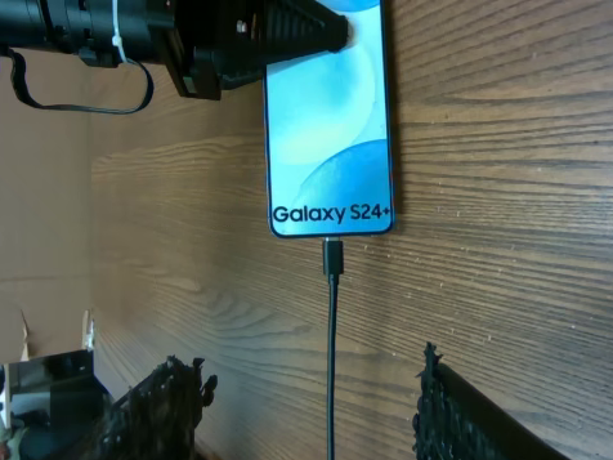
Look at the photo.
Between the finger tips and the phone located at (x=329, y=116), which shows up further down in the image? the finger tips
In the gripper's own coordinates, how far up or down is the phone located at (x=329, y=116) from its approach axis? 3.0 centimetres up
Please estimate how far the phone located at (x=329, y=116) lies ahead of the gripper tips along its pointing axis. approximately 18.0 centimetres
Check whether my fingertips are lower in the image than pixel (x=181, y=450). no
